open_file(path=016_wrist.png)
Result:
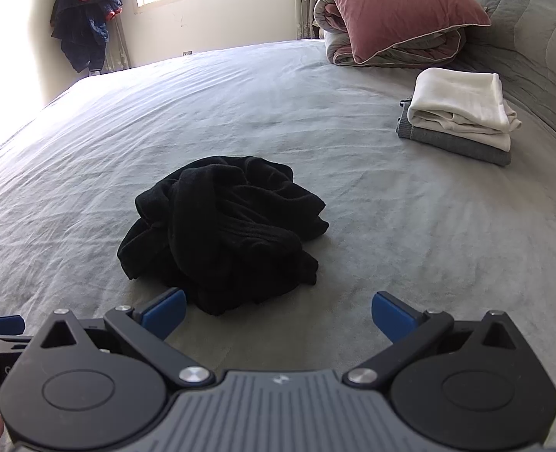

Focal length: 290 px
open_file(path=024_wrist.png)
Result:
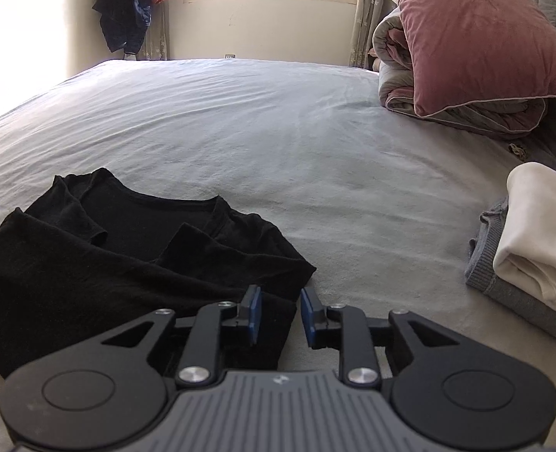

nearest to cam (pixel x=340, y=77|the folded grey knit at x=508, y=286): the folded grey knit at x=508, y=286
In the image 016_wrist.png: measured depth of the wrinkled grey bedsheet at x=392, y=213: 29 cm
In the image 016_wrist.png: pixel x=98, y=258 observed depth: 28 cm
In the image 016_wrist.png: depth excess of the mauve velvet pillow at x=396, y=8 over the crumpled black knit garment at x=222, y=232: 31 cm
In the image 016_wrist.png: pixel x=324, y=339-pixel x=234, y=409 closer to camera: pixel x=234, y=409
